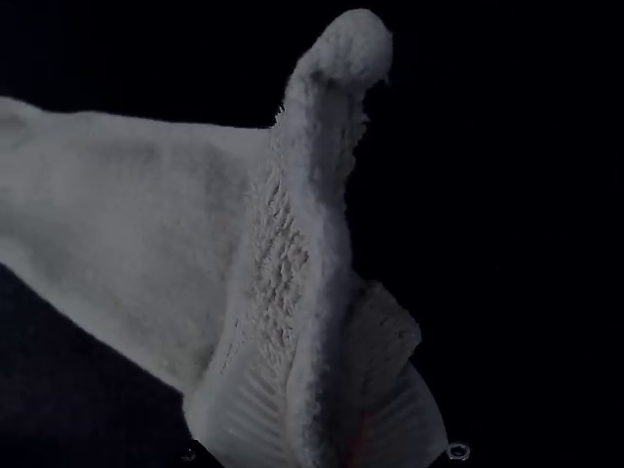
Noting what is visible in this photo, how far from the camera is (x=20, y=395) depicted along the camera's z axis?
267 millimetres
